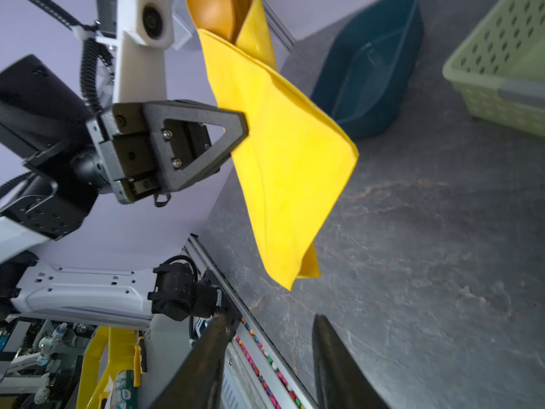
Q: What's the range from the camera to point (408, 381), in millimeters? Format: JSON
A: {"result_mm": 242}
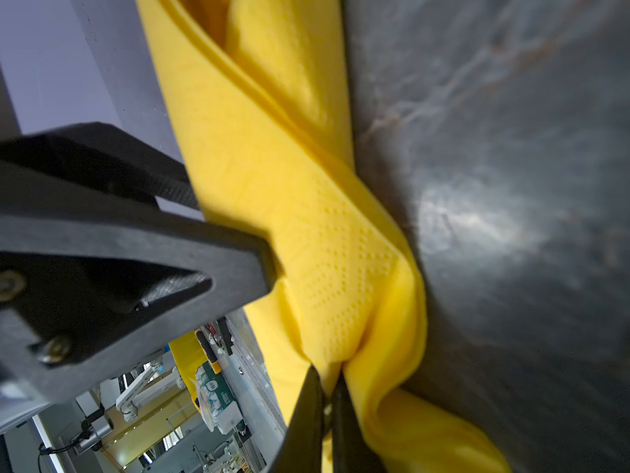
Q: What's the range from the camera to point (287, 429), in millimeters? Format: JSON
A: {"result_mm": 68}
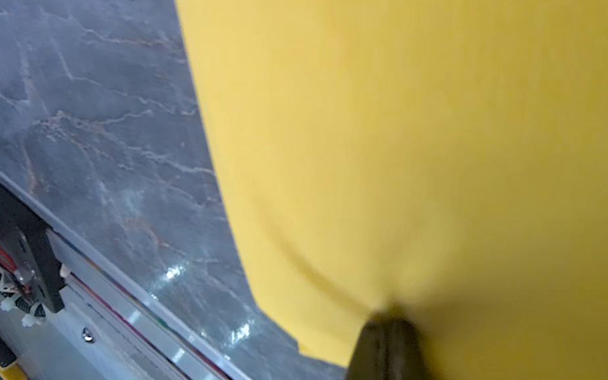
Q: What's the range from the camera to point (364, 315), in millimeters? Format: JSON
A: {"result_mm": 103}
